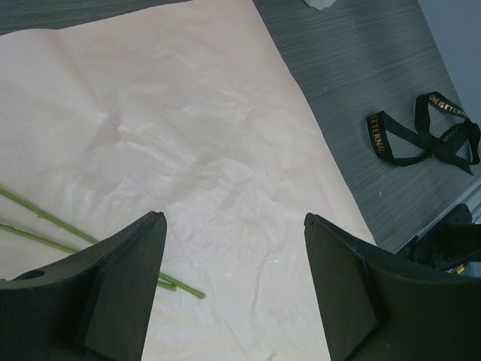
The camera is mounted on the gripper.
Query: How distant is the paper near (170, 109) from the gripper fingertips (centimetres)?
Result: 23.8 cm
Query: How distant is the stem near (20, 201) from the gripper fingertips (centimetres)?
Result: 23.1 cm
